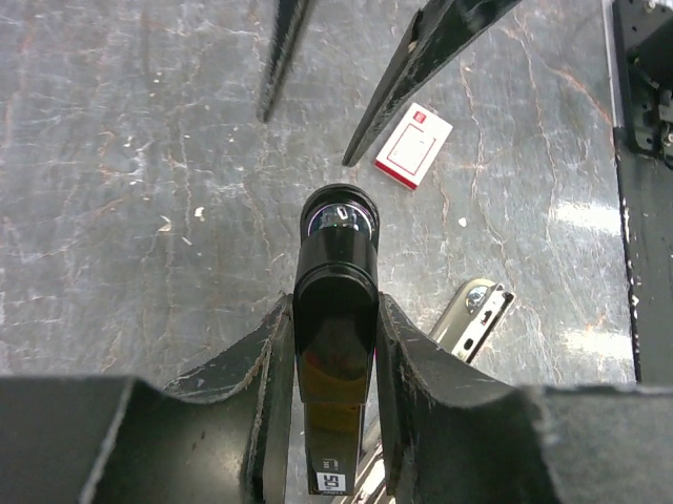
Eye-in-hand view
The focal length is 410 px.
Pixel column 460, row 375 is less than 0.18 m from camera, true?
yes

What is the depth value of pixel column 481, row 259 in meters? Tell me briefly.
Around 0.326 m.

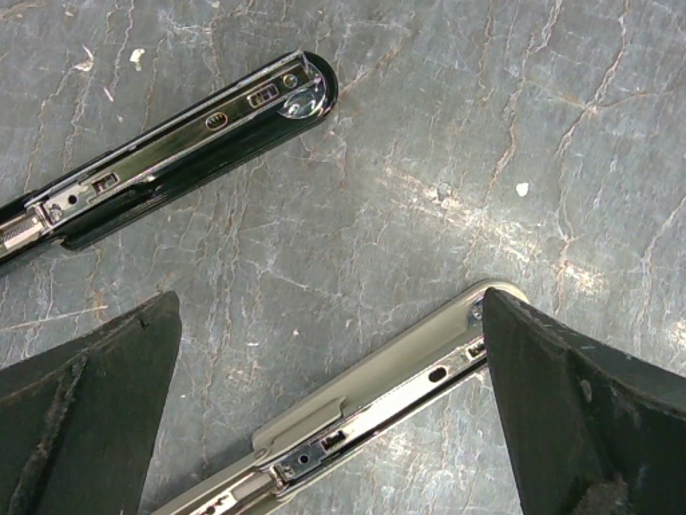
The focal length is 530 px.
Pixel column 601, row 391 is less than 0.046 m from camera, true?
no

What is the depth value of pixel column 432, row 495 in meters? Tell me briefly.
Around 0.271 m.

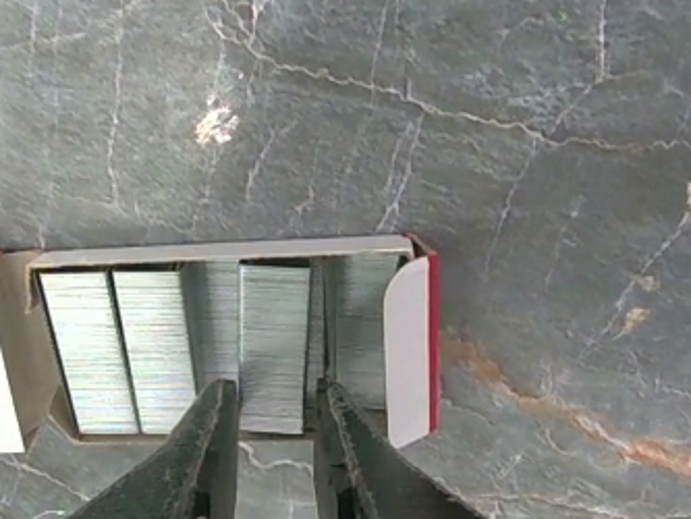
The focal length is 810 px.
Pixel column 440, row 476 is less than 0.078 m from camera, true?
no

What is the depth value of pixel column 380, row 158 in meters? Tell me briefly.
Around 0.139 m.

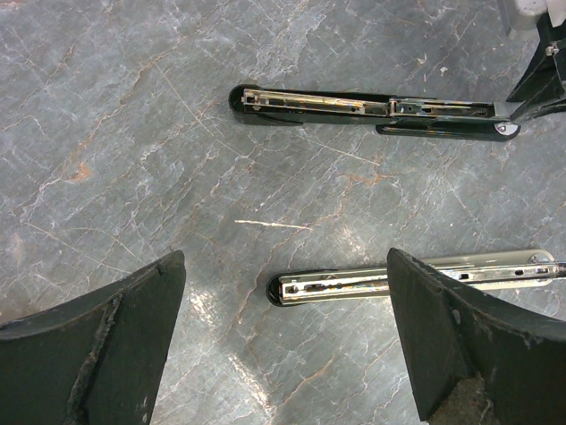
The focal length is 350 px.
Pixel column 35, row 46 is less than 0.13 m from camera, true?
no

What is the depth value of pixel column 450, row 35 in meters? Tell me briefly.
Around 0.351 m.

